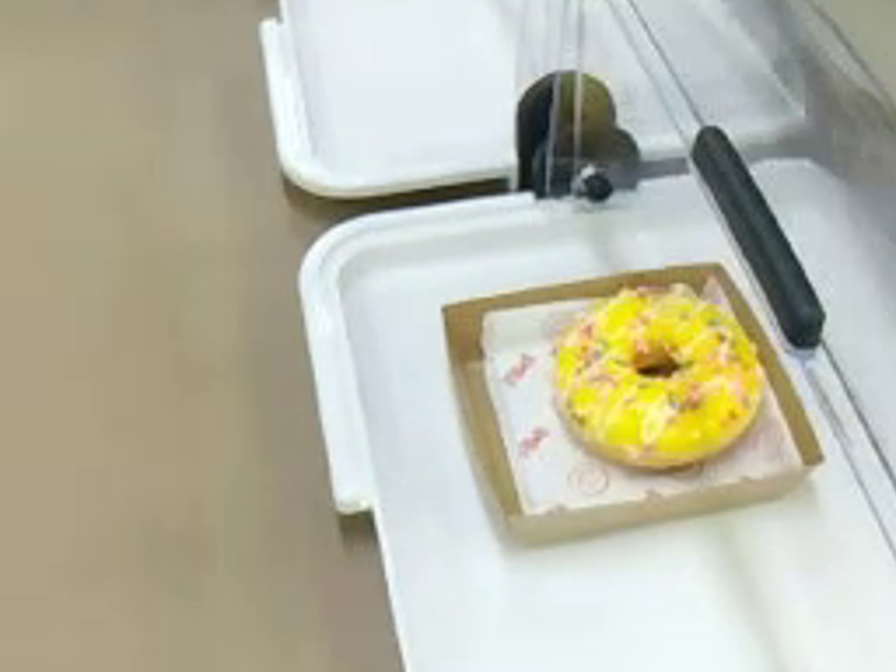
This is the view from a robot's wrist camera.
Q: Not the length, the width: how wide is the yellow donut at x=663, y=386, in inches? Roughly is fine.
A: 4
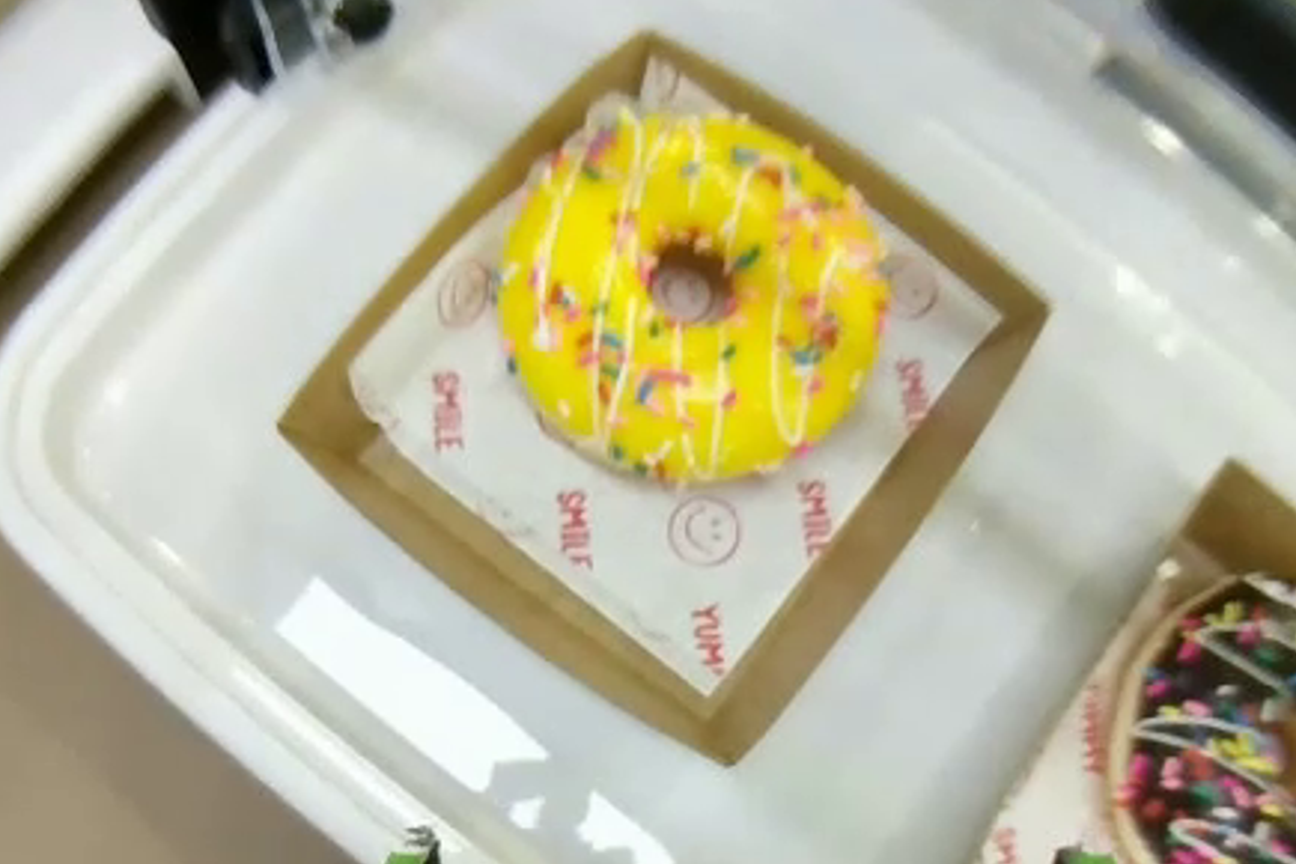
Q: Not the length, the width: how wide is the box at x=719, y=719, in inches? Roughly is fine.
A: 5
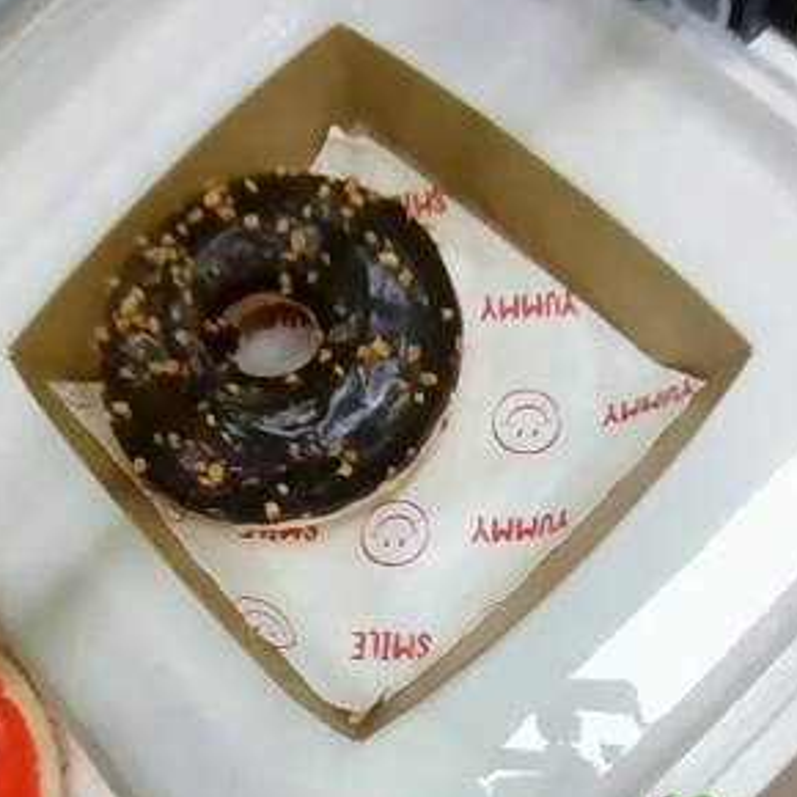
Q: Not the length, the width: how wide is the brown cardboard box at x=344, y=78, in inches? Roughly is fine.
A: 6
